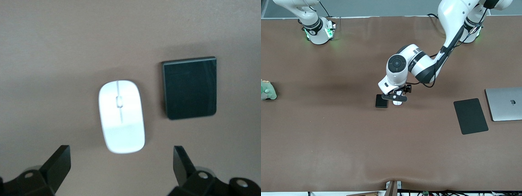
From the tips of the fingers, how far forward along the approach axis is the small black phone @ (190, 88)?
8.2 cm
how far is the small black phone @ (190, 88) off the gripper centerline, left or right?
right: 8.9 cm
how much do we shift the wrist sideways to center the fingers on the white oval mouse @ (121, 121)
left: 0.5 cm
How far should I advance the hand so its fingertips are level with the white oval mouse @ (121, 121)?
7.8 cm
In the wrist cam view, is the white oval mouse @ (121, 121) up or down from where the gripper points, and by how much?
up: 1.1 cm
